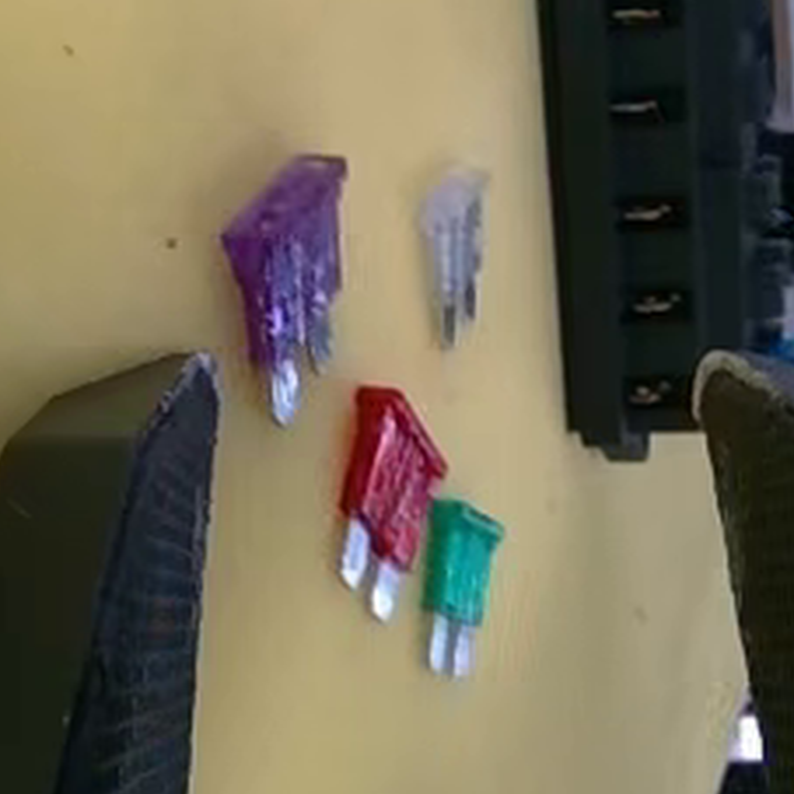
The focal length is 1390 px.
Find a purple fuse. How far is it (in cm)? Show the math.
Location: (288, 257)
Edges: (275, 417), (284, 165)
Span in the image = √((284 - 275)² + (417 - 165)²) = 252 px
Physical span ≈ 2.3 cm
Depth = focal length × physical span / span in the image = 1390 × 2.3 / 252 = 12.7 cm
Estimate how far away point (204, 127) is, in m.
0.12
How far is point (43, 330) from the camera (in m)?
0.09
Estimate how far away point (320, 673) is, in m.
0.13
